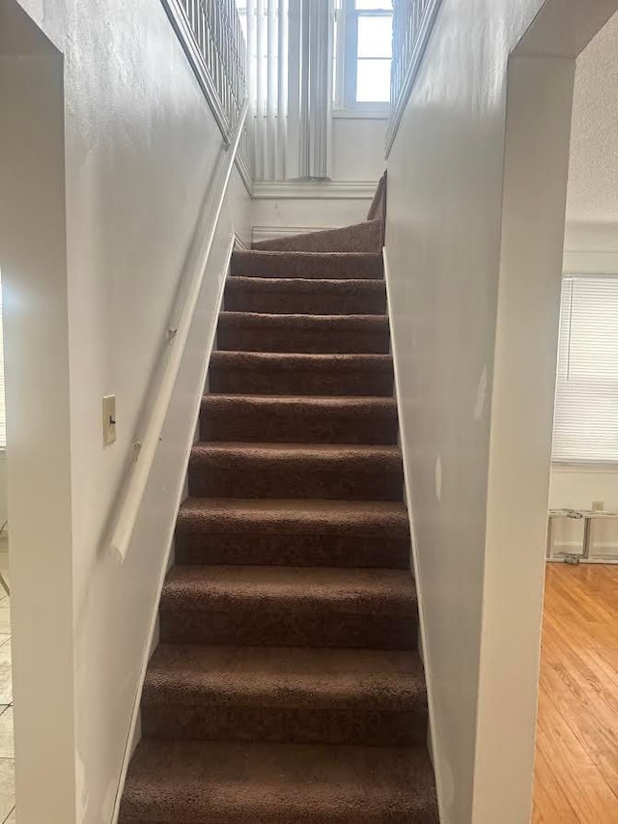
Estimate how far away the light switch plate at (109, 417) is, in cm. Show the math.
Edges: (108, 395), (109, 445)
Physical span: about 11.6 cm
Span in pixels = sqrt((109 - 108)^2 + (445 - 395)^2) = 50 px
Focal length: about 560 px
Distance from the camera = focal length * physical span / span in pixels = 560 * 11.6 / 50 = 129.9 cm
